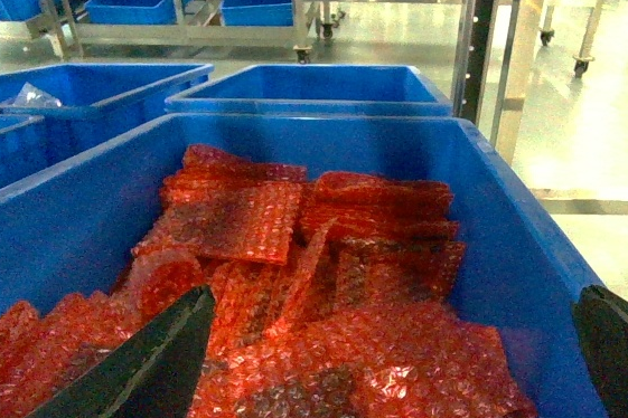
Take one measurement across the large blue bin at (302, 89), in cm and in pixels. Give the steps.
Real span: about 35.1 cm
Edges: (192, 88), (439, 91)
Apparent span = sqrt((439 - 192)^2 + (91 - 88)^2) = 247 px
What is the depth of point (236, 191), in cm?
44.6
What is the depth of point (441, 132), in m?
0.508
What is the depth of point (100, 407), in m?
0.063
